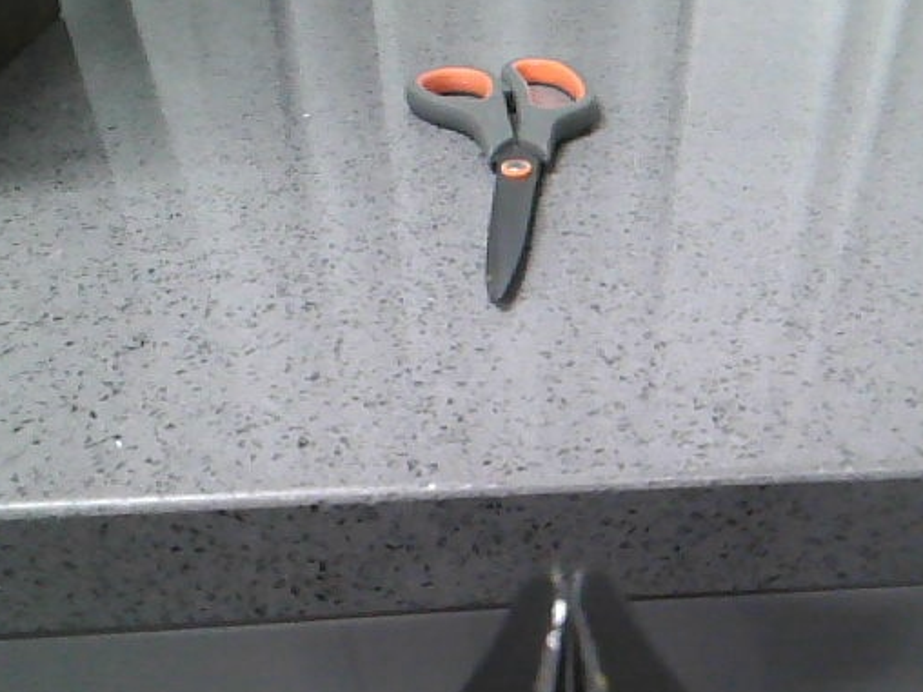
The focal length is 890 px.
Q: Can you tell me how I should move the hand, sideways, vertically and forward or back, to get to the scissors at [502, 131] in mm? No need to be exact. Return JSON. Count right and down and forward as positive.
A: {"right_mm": -22, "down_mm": -45, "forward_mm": 261}
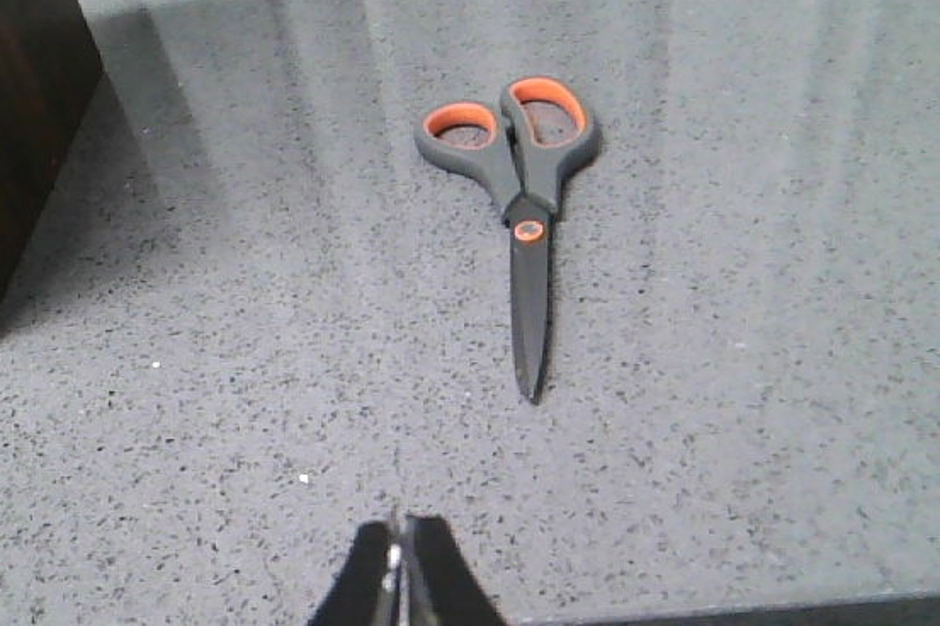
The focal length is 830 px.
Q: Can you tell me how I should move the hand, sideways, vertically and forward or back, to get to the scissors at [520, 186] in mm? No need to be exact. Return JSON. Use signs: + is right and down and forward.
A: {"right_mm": 52, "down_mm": -15, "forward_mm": 246}
